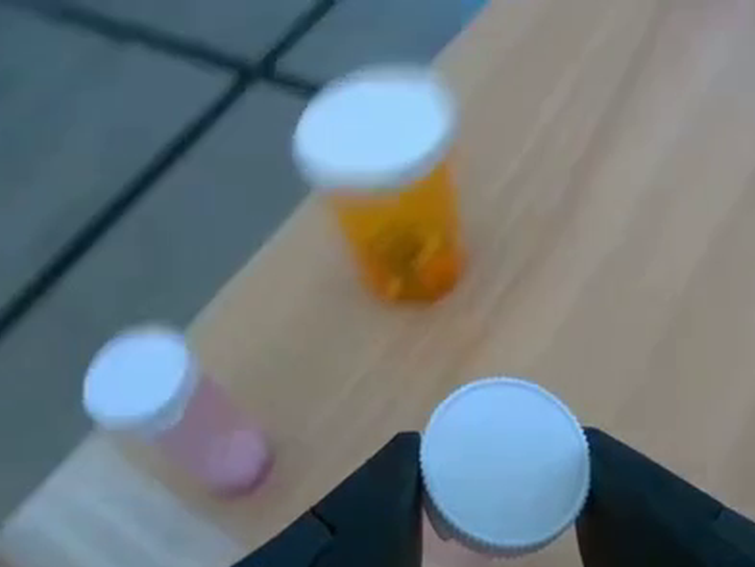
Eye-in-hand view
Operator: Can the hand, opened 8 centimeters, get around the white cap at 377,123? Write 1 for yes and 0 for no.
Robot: 1
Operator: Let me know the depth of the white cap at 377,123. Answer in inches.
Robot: 7 inches
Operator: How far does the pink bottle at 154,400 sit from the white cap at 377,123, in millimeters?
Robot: 96 millimeters
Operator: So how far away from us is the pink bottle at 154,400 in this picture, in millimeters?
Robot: 147 millimeters
